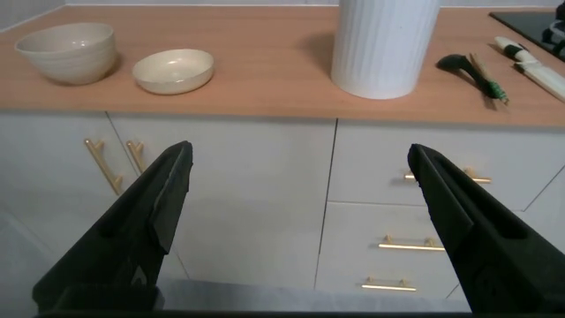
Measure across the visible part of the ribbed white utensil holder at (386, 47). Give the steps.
Real size: about 13.1 cm
Opposite edges: (335, 41), (425, 52)
Size in pixels = sqrt((425 - 335)^2 + (52 - 41)^2) = 91 px
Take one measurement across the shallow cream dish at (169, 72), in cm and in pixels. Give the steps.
Real size: about 13.5 cm
Opposite edges: (135, 80), (213, 63)
Size in pixels = sqrt((213 - 135)^2 + (80 - 63)^2) = 80 px
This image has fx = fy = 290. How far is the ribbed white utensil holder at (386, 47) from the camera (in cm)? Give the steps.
Depth = focal length * real size / size in pixels = 290 * 13.1 / 91 = 41.7 cm
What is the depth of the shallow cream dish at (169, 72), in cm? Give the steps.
Depth = focal length * real size / size in pixels = 290 * 13.5 / 80 = 48.9 cm
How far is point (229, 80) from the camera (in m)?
0.491
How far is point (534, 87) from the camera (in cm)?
48.2
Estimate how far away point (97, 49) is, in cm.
45.5
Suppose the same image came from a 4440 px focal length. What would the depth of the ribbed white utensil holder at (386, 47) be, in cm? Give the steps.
Depth = focal length * real size / size in pixels = 4440 * 13.1 / 91 = 639.2 cm
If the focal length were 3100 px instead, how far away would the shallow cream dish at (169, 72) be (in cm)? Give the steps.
Depth = focal length * real size / size in pixels = 3100 * 13.5 / 80 = 523.1 cm
